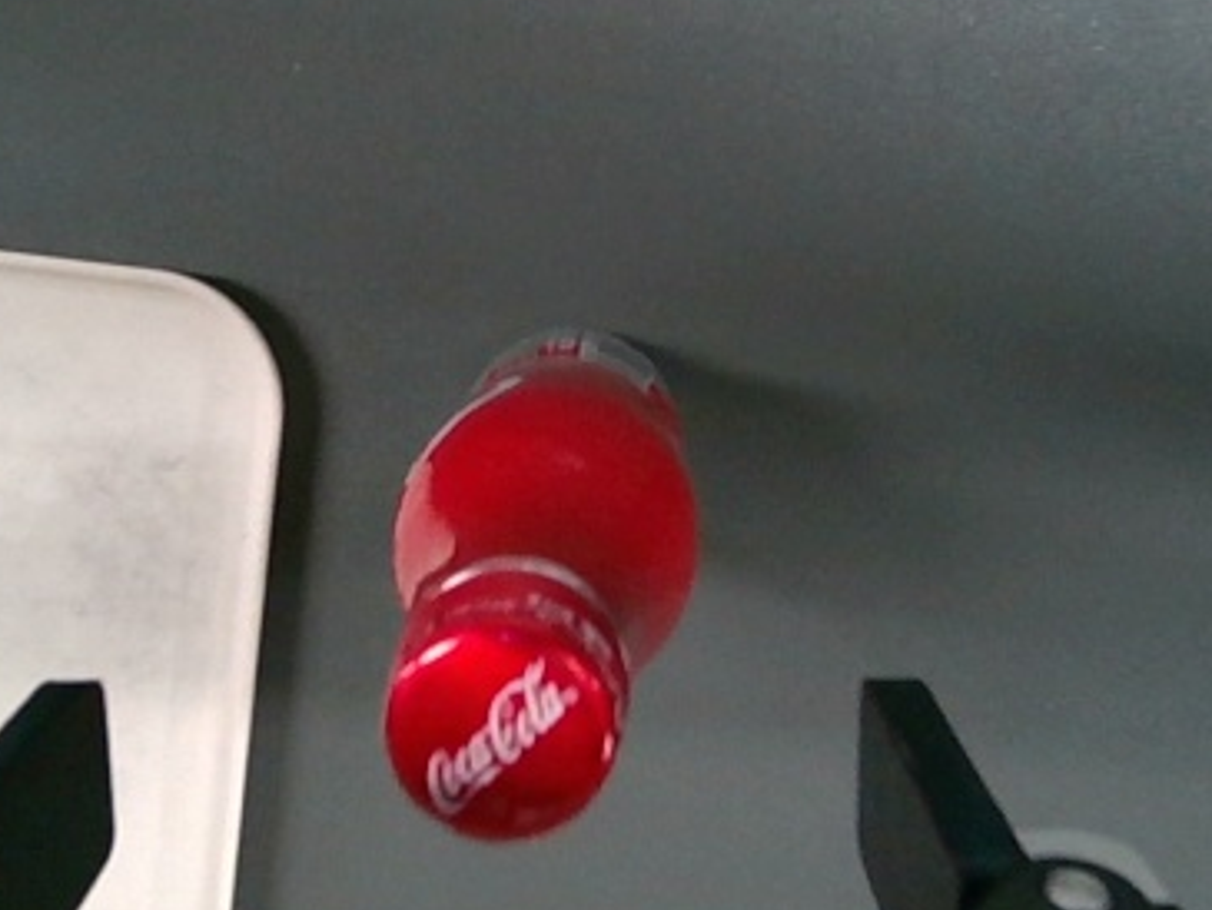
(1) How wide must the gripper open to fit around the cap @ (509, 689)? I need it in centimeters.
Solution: 2.7
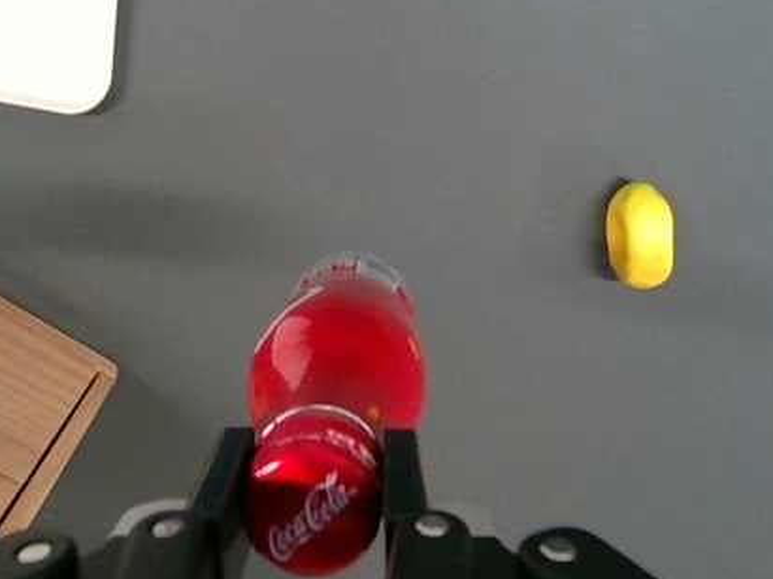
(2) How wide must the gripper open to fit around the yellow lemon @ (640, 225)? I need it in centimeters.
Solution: 4.8
